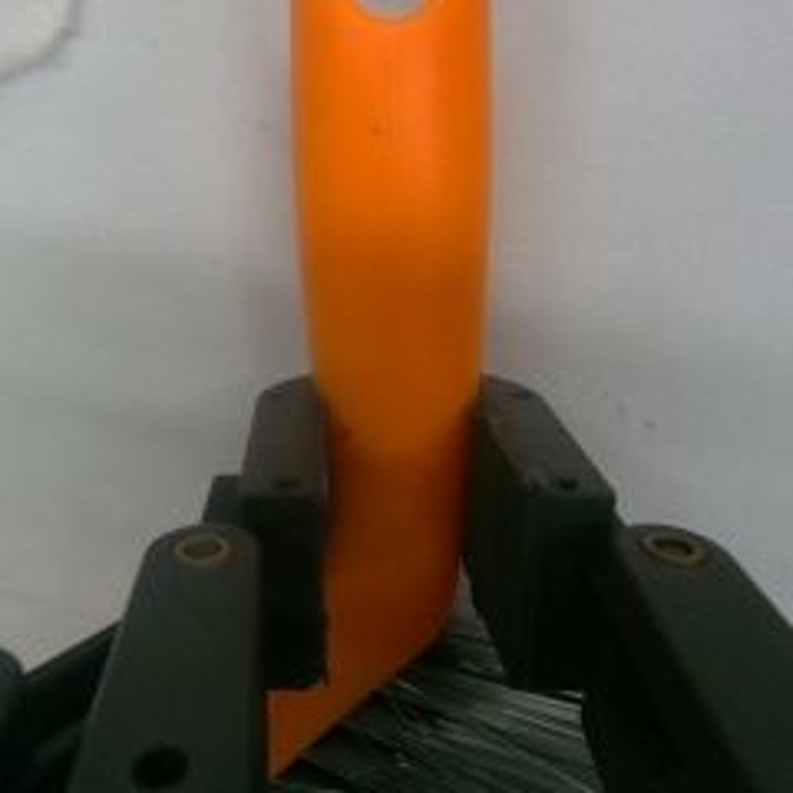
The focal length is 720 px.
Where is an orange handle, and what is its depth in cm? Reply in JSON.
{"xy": [391, 216], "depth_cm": 7.9}
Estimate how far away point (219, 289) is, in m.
0.115
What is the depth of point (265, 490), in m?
0.073
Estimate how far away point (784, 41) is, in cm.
10.2
